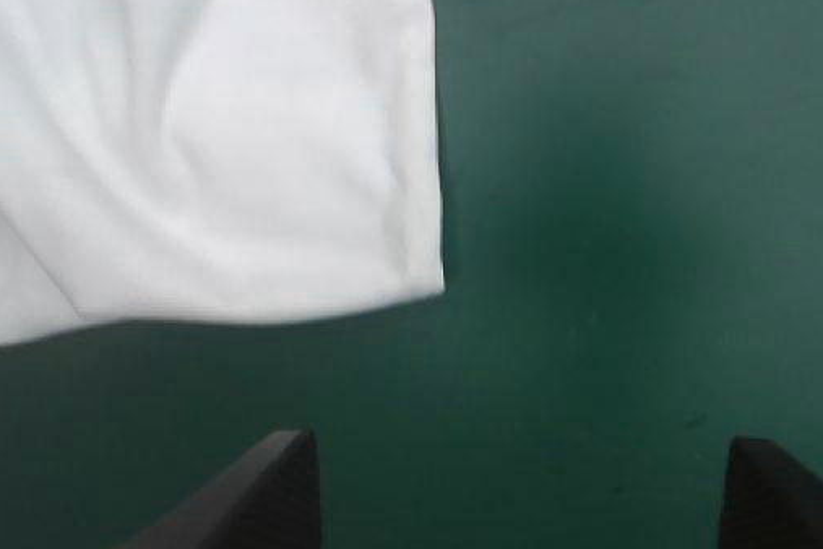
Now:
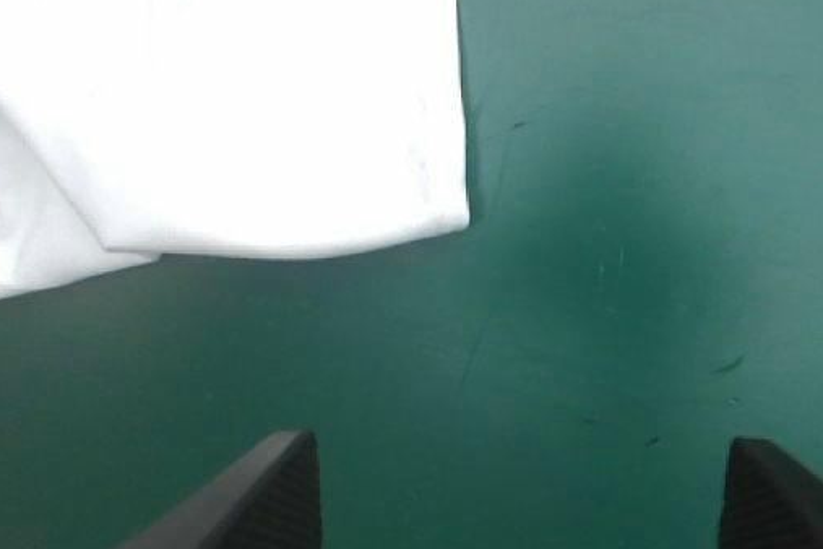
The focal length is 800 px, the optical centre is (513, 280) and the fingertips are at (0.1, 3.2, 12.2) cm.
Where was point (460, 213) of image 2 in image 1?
[435, 278]
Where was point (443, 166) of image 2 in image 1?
[419, 233]
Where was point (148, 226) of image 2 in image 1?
[122, 291]
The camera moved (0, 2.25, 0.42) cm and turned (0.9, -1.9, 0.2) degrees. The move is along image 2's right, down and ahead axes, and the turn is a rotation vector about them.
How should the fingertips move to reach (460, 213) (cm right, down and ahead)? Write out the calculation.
Same point in image 1: (435, 278)
Lens distortion: small
Without the rotation = (435, 278) rotated by (-0.9, 1.9, -0.2) degrees = (462, 291)
Disparity in y = 291 − 213 = 78 px
Pixels from centre = 291 − 280 = 11 px
Depth = (focal length × move down − pixels from centre × move ahead) ÷ disparity = (800 × 2.25 − 11 × 0.42) ÷ 78 = (1800 − 4.62) ÷ 78 = 1795.38 ÷ 78 = 23.0 cm
Right of the camera = (x − centre x) × depth ÷ focal length = (460 − 513) × 23.0 ÷ 800 = -1.5 cm
Down from the camera = (y − centre y) × depth ÷ focal length = (213 − 280) × 23.0 ÷ 800 = -1.9 cm
From the fingertips = (right, down, depth) − fingertips = (-1.5, -1.9, 23.0) − (0.1, 3.2, 12.2) = (-1.6, -5.1, 10.8) cm
Is that point where the fingertips would close? no
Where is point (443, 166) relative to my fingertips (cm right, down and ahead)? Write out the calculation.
Same point in image 1: (419, 233)
Lens distortion: small
Without the rotation = (419, 233) rotated by (-0.9, 1.9, -0.2) degrees = (446, 246)
Disparity in y = 246 − 166 = 80 px
Pixels from centre = 246 − 280 = -34 px
Depth = (focal length × move down − pixels from centre × move ahead) ÷ disparity = (800 × 2.25 − (-34) × 0.42) ÷ 80 = (1800 − (-14.28)) ÷ 80 = 1814.28 ÷ 80 = 22.7 cm
Right of the camera = (x − centre x) × depth ÷ focal length = (443 − 513) × 22.7 ÷ 800 = -2.0 cm
Down from the camera = (y − centre y) × depth ÷ focal length = (166 − 280) × 22.7 ÷ 800 = -3.2 cm
From the fingertips = (right, down, depth) − fingertips = (-2.0, -3.2, 22.7) − (0.1, 3.2, 12.2) = (-2.1, -6.4, 10.5) cm
Is that point where the fingertips would close? no
